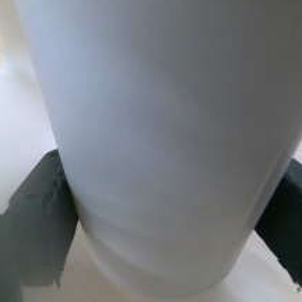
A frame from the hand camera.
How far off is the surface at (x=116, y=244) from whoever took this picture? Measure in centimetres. Around 7.8 cm.
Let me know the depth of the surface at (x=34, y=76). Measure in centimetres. Close to 20.8 cm.
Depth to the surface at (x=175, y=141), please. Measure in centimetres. I'd say 5.0 cm.
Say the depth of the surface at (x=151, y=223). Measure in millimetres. It's 67 mm away.
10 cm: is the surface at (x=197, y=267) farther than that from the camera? No.
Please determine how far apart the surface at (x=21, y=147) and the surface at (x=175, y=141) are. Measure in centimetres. Around 14.4 cm, point to point.
